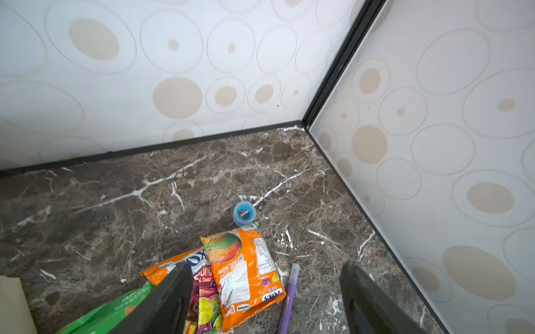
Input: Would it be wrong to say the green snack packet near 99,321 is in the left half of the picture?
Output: No
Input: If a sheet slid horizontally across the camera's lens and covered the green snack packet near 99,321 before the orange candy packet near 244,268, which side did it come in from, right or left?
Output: Left
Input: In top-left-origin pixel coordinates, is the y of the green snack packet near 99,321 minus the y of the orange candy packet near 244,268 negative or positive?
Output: Positive
